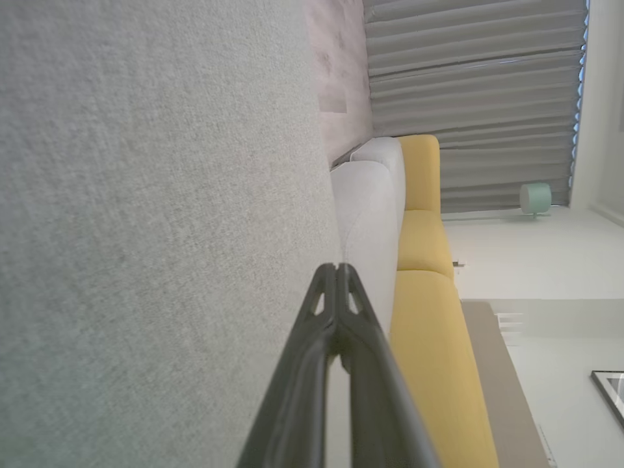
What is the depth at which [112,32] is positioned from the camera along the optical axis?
12.8 cm

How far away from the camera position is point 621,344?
1.634 m

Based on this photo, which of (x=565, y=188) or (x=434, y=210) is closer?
(x=434, y=210)

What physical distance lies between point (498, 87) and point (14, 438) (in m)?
3.839

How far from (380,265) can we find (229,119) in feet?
2.538

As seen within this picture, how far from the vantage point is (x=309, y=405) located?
6.0 cm

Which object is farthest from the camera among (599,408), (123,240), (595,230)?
(595,230)

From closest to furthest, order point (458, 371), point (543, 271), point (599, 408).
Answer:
point (458, 371) < point (599, 408) < point (543, 271)

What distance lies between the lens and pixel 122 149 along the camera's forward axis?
0.129 m

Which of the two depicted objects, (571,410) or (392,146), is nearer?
(571,410)

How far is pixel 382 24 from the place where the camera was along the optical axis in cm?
318.9

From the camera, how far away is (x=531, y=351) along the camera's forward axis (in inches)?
68.15

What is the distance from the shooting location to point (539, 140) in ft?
10.119

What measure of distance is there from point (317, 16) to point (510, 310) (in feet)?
6.519

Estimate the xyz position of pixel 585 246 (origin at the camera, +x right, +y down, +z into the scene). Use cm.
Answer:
(214.5, 9.0, 230.8)

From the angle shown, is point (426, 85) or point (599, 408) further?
point (426, 85)

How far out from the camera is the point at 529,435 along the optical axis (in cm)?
102.9

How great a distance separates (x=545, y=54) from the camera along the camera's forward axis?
111.88 inches

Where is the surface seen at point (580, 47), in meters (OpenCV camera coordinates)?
(2.468, -1.736, 2.736)

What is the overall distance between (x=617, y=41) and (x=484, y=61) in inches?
44.50

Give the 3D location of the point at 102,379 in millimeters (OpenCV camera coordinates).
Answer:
(-77, 54, 117)

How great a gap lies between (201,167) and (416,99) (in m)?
3.625

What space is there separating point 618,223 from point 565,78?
145.0cm
